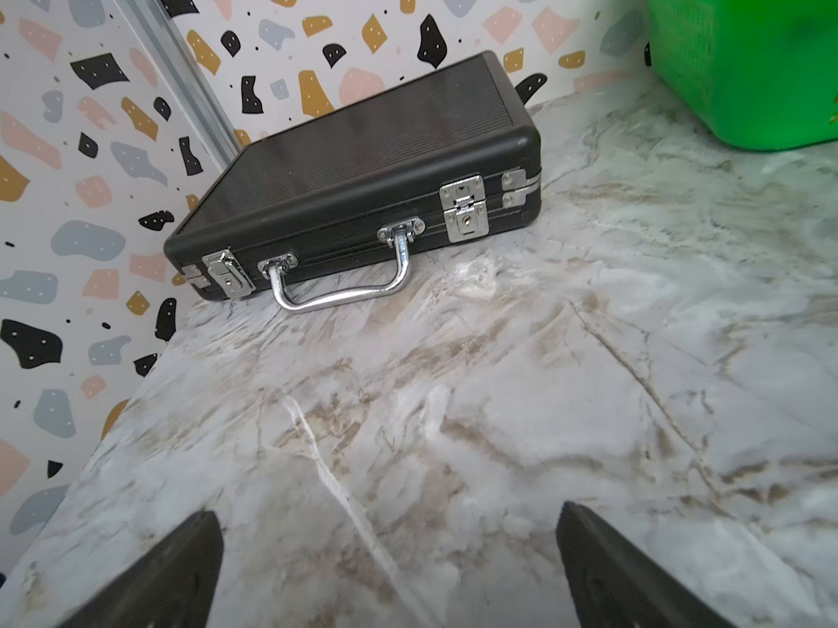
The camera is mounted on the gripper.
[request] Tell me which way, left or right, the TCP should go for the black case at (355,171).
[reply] In the photo, the black case at (355,171) is found to the left of the gripper.
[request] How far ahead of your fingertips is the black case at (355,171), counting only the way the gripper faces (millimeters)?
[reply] Measured along the approach axis, the fingertips are short of the black case at (355,171) by 215 millimeters.
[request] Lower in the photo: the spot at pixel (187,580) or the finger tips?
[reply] In the photo, the spot at pixel (187,580) appears lower than the finger tips.
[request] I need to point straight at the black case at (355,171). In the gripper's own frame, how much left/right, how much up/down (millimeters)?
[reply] The sideways and vertical offset from the gripper's axis to the black case at (355,171) is 26 millimeters left and 65 millimeters up.
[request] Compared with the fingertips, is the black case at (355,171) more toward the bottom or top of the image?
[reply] The black case at (355,171) is nearer the top of the image than the fingertips.
